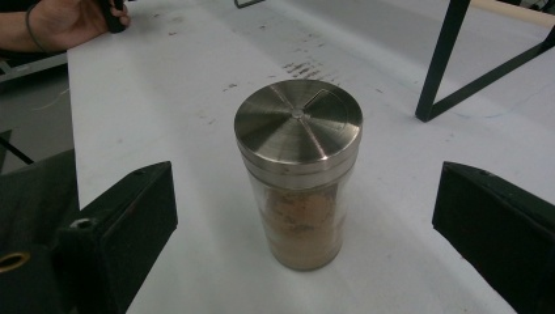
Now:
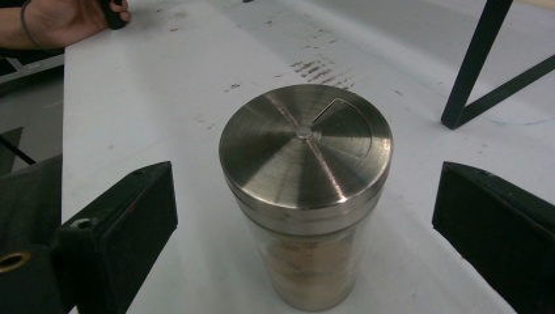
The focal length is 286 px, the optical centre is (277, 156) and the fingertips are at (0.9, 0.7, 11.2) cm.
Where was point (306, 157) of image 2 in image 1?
[299, 130]
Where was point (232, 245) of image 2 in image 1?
[234, 223]
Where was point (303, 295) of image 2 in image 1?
[297, 251]
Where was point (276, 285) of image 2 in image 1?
[274, 247]
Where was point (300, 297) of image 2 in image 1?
[295, 254]
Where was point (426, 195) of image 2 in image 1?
[401, 177]
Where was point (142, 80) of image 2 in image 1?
[144, 80]
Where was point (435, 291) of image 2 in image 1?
[406, 252]
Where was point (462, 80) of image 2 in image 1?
[431, 77]
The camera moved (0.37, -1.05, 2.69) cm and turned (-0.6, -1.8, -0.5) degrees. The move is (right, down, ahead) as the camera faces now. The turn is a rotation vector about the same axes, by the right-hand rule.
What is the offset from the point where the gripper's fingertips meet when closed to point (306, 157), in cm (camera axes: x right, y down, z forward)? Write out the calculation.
Match in image 1: (299, 130)
Lens distortion: small
With the camera's turn undone = (299, 130) rotated by (0.6, 1.8, 0.5) degrees = (308, 127)
Disparity in y = 127 - 157 = -30 px
Pixels from centre = 127 - 156 = -29 px
Depth = (focal length * move down - pixels from centre * move ahead) / disparity = (286 * (-1.05) - (-29) * 2.69) / (-30) = (-300.3 - (-78.01)) / (-30) = -222.29 / (-30) = 7.4 cm
Right of the camera = (x - centre x) * depth / focal length = (306 - 277) * 7.4 / 286 = 0.8 cm
Down from the camera = (y - centre y) * depth / focal length = (157 - 156) * 7.4 / 286 = 0.0 cm
From the fingertips = (right, down, depth) - fingertips = (0.8, 0.0, 7.4) - (0.9, 0.7, 11.2) = (-0.1, -0.7, -3.8) cm
Between the fingers? maybe
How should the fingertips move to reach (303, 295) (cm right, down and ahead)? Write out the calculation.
Match in image 1: (297, 251)
Lens distortion: small
With the camera's turn undone = (297, 251) rotated by (0.6, 1.8, 0.5) degrees = (305, 248)
Disparity in y = 248 - 295 = -47 px
Pixels from centre = 248 - 156 = 92 px
Depth = (focal length * move down - pixels from centre * move ahead) / disparity = (286 * (-1.05) - 92 * 2.69) / (-47) = (-300.3 - 247.48) / (-47) = -547.78 / (-47) = 11.7 cm
Right of the camera = (x - centre x) * depth / focal length = (303 - 277) * 11.7 / 286 = 1.1 cm
Down from the camera = (y - centre y) * depth / focal length = (295 - 156) * 11.7 / 286 = 5.7 cm
From the fingertips = (right, down, depth) - fingertips = (1.1, 5.7, 11.7) - (0.9, 0.7, 11.2) = (0.2, 5.0, 0.5) cm
Between the fingers? no
